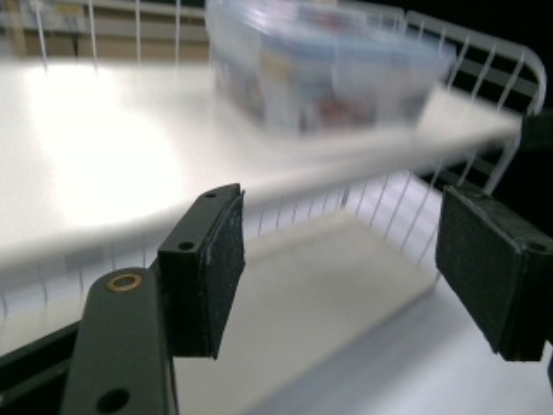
How much distance separates the camera from the surface at 327,280? Reply in plain English.
382 mm, roughly.
Find the distance between the surface at 374,286 and the camera. Reply in plain English.
Roughly 388 mm.
Where along the depth axis is the surface at 254,261, counting from the camera? Reply in plain English.
386 mm from the camera.
Find how much deeper the surface at 291,293 is than the surface at 543,336 in this image. Reply in plain English.
By about 288 mm.
